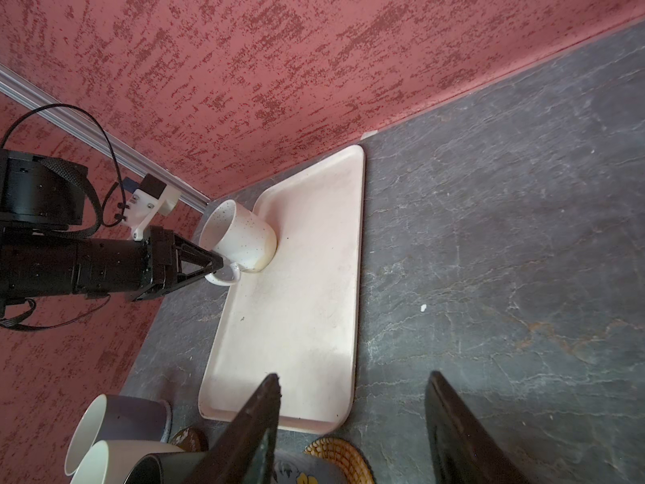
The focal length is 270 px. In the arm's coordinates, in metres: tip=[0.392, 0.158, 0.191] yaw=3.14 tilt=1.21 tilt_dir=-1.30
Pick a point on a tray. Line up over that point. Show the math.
Tray: at (301, 313)
Spot straight below the gripper: (479, 427)
Offset right in the image ≈ -0.192 m
Offset up in the image ≈ 0.131 m
Image right, in the arm's axes = (cos(yaw), sin(yaw)) = (cos(3.14), sin(3.14)) = (-1.000, 0.002)
Image up, in the arm's axes = (-sin(yaw), cos(yaw)) = (-0.002, -1.000)
Move = offset right · image right + offset up · image up = -0.192 · (-1.000, 0.002) + 0.131 · (-0.002, -1.000) = (0.192, -0.131) m
Goal = tip + move = (0.392, 0.158) + (0.192, -0.131) = (0.584, 0.027) m
Distance to move = √(0.192² + (-0.131)²) = 0.232 m
Lined up to begin with (within 0.02 m)? 0.232 ≥ 0.02, so no
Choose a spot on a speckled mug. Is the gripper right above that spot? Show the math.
Speckled mug: at (239, 234)
Spot straight below the gripper: (479, 427)
Offset right in the image ≈ -0.256 m
Offset up in the image ≈ 0.236 m
Image right, in the arm's axes = (cos(yaw), sin(yaw)) = (cos(3.14), sin(3.14)) = (-1.000, 0.002)
Image up, in the arm's axes = (-sin(yaw), cos(yaw)) = (-0.002, -1.000)
Move = offset right · image right + offset up · image up = -0.256 · (-1.000, 0.002) + 0.236 · (-0.002, -1.000) = (0.256, -0.237) m
Goal = tip + move = (0.392, 0.158) + (0.256, -0.237) = (0.648, -0.079) m
Distance to move = √(0.256² + (-0.237)²) = 0.349 m
Lined up (within 0.02 m)? 0.349 ≥ 0.02, so no
